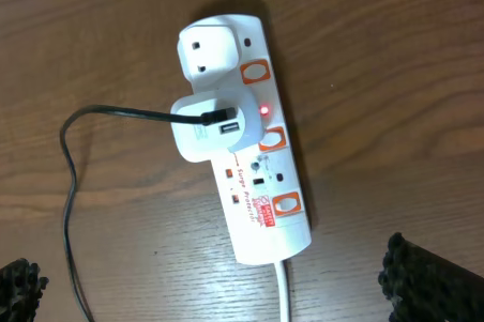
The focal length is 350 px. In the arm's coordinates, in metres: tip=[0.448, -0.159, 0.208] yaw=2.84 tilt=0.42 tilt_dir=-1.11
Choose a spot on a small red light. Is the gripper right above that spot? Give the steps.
Small red light: at (267, 110)
Where the gripper would land: (268, 164)
Offset right in the picture ≈ -0.002 m
Offset up in the picture ≈ 0.043 m
Picture right, in the arm's axes = (cos(yaw), sin(yaw)) = (cos(2.84), sin(2.84)) = (-0.955, 0.297)
Picture up, in the arm's axes = (-sin(yaw), cos(yaw)) = (-0.297, -0.955)
Move = offset right × picture right + offset up × picture up = -0.002 × (-0.955, 0.297) + 0.043 × (-0.297, -0.955) = (-0.011, -0.042) m
New position = tip + move = (0.448, -0.159) + (-0.011, -0.042) = (0.437, -0.201) m
Length of the move = √((-0.011)² + (-0.042)²) = 0.043 m
Lined up (within 0.02 m)? 0.043 ≥ 0.02, so no
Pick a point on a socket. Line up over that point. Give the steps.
Socket: at (259, 181)
Where the gripper would land: (268, 164)
Offset right in the picture ≈ -0.006 m
Offset up in the picture ≈ -0.013 m
Picture right, in the arm's axes = (cos(yaw), sin(yaw)) = (cos(2.84), sin(2.84)) = (-0.955, 0.297)
Picture up, in the arm's axes = (-sin(yaw), cos(yaw)) = (-0.297, -0.955)
Move = offset right × picture right + offset up × picture up = -0.006 × (-0.955, 0.297) + (-0.013) × (-0.297, -0.955) = (0.010, 0.011) m
New position = tip + move = (0.448, -0.159) + (0.010, 0.011) = (0.458, -0.148) m
Length of the move = √(0.010² + 0.011²) = 0.015 m
Lined up to begin with (within 0.02 m)? 0.015 < 0.02, so yes
